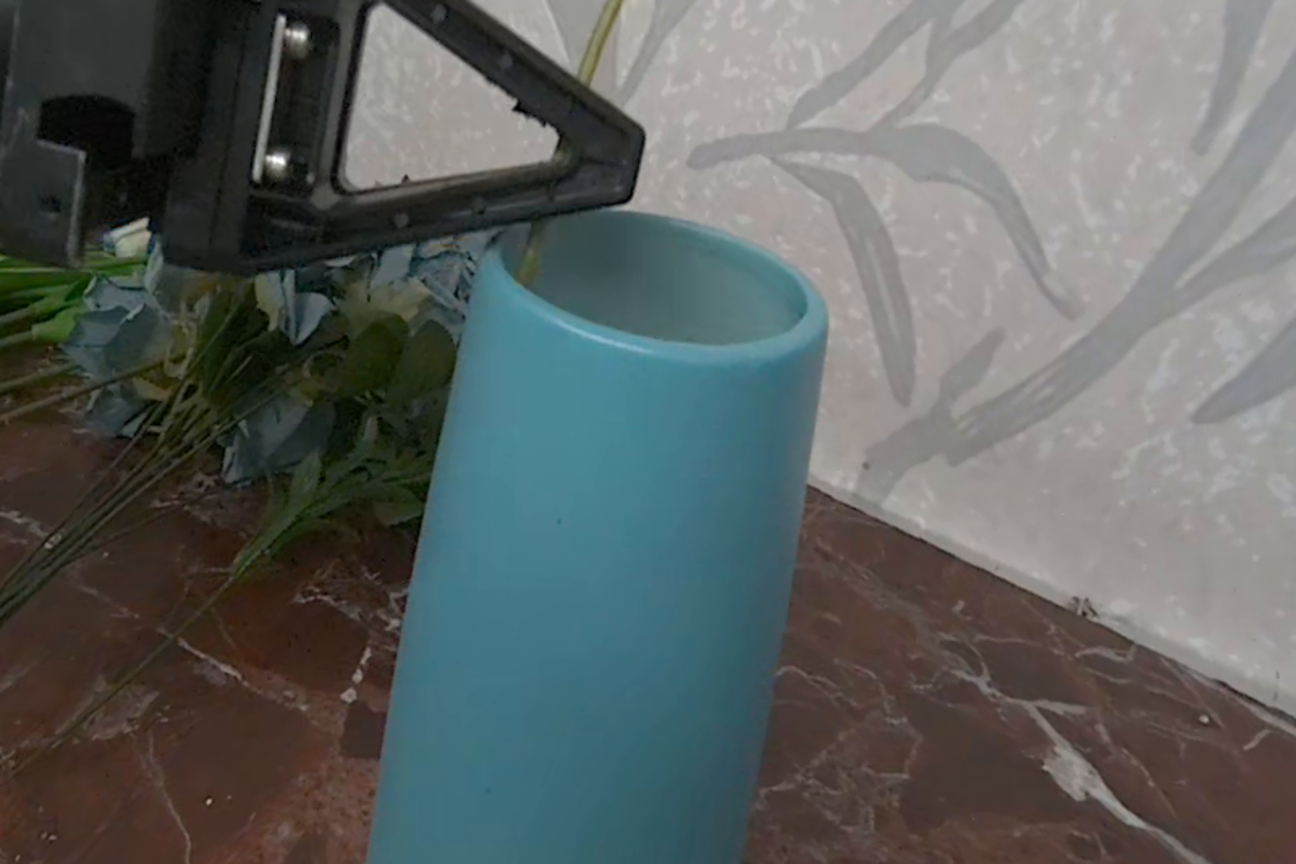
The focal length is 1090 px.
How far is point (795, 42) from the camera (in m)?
0.57
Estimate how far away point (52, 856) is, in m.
0.34
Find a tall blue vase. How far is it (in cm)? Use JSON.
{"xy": [615, 500], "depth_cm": 20.2}
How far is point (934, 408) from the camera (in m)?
0.58
